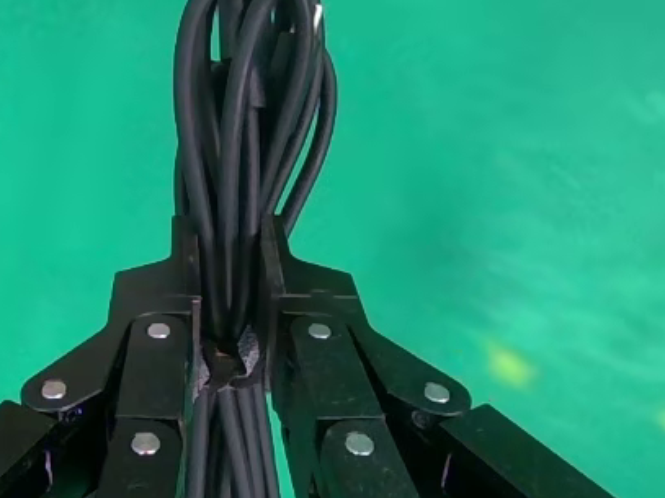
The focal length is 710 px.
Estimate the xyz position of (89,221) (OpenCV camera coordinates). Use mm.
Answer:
(-120, -14, 337)

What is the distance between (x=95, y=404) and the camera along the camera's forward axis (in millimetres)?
105

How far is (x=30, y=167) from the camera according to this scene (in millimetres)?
339

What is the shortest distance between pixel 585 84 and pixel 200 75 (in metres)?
0.198

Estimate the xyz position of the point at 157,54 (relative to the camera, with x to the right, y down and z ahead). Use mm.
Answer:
(-81, -91, 321)

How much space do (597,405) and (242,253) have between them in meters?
0.213

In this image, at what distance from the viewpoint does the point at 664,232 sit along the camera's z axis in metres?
0.301

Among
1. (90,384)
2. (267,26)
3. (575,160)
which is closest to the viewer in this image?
(90,384)

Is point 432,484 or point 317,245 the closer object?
point 432,484

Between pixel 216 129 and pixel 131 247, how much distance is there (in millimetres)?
201

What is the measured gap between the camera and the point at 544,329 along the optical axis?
31.4cm

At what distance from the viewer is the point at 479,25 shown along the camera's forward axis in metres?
0.302

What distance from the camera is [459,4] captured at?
0.993ft

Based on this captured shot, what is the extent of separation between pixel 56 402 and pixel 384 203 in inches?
9.05

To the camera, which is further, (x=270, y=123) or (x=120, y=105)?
(x=120, y=105)

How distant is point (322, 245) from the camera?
32.5cm

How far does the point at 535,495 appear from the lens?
9.6 cm

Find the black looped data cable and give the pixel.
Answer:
(252, 72)
